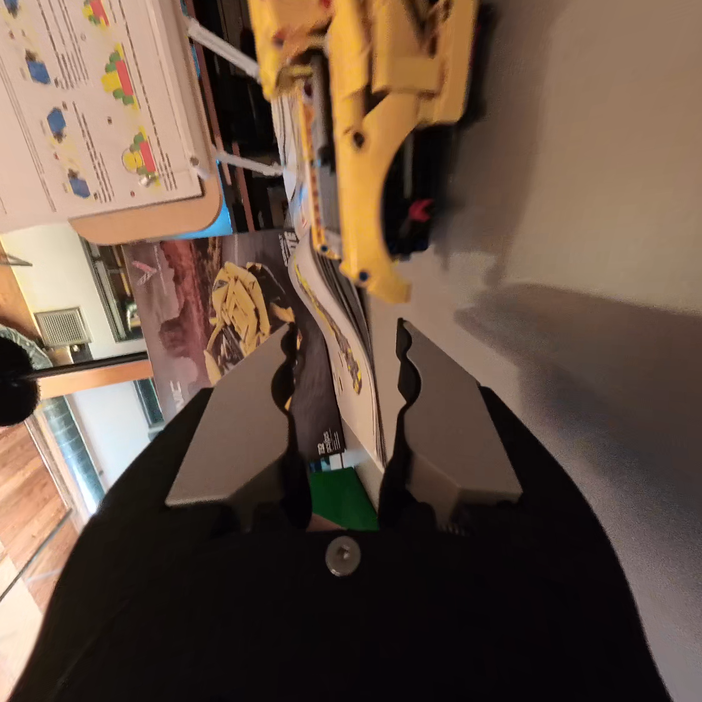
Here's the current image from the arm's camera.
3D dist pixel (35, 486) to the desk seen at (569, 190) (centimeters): 488.4
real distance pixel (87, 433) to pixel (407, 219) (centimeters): 454.8
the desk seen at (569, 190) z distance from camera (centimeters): 8.6
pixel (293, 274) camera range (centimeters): 39.1
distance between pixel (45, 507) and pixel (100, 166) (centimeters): 458.8
